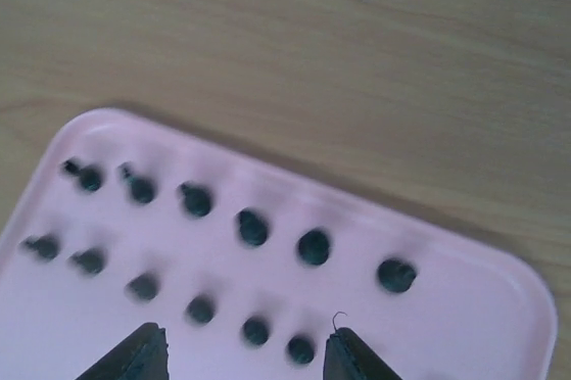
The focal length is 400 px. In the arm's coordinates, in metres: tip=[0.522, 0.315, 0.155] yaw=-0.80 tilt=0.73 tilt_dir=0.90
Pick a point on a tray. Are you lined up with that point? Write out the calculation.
Tray: at (10, 350)
Spot straight below the gripper: (276, 331)
Error right in the image ≈ -0.158 m
Error up in the image ≈ -0.015 m
Image right, in the arm's axes = (cos(yaw), sin(yaw)) = (cos(-0.80), sin(-0.80)) = (0.697, -0.717)
Image up, in the arm's axes = (-sin(yaw), cos(yaw)) = (0.717, 0.697)
Move = error right * image right + error up * image up = -0.158 * (0.697, -0.717) + (-0.015) * (0.717, 0.697) = (-0.121, 0.103) m
New position = tip + move = (0.522, 0.315) + (-0.121, 0.103) = (0.401, 0.418) m
Distance to move = sqrt((-0.121)^2 + 0.103^2) = 0.159 m
Lined up (within 0.02 m)? 0.159 >= 0.02, so no
